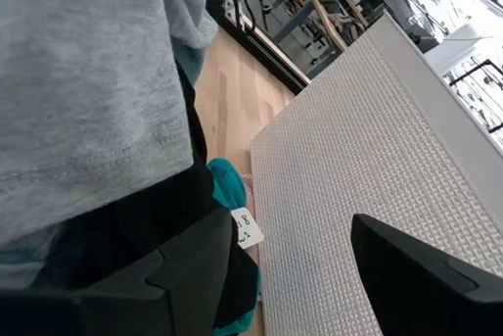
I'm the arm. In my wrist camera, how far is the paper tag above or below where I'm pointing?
Down by 0.084 m
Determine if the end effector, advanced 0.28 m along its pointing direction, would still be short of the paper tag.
No
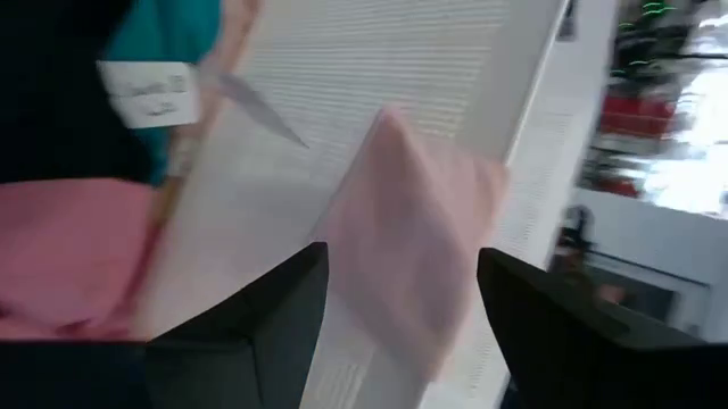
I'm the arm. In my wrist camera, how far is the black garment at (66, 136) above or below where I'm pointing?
Up by 0.028 m
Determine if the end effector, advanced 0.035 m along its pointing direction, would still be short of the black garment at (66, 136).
Yes
